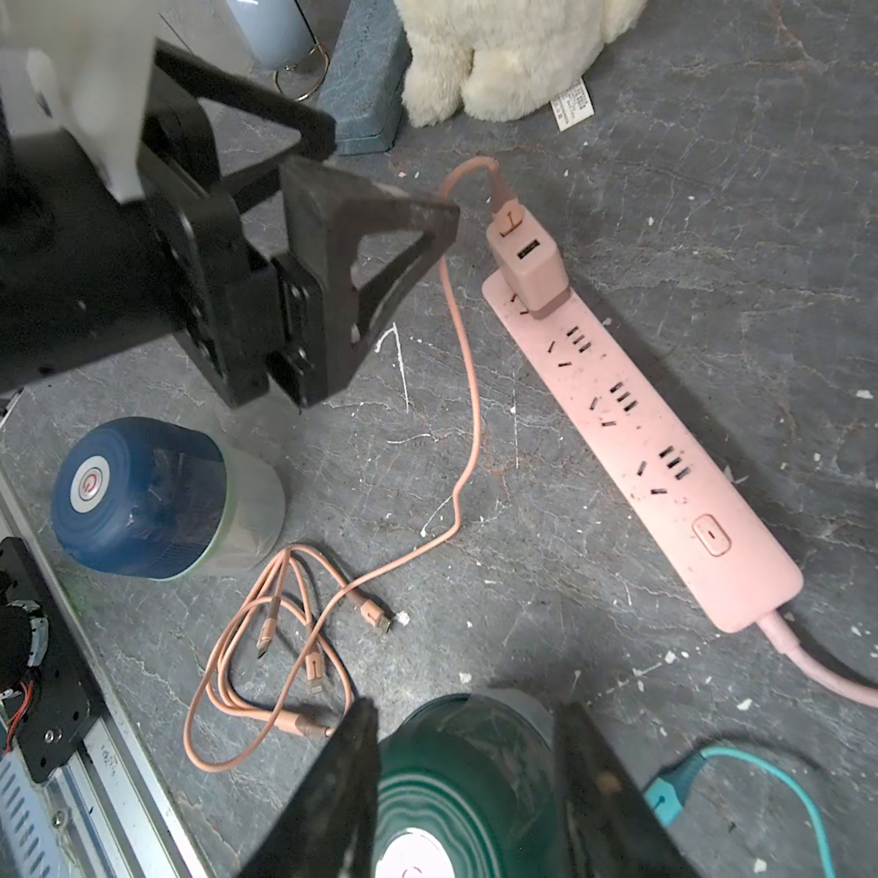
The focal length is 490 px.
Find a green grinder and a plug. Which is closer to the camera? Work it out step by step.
Green grinder: pixel (465, 815), depth ≈ 16.3 cm
Plug: pixel (524, 248), depth ≈ 25.7 cm
Depths: 16.3 < 25.7
Closer to the camera: green grinder
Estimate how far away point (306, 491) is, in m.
0.354
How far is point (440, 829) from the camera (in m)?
0.163
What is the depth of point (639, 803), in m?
0.069
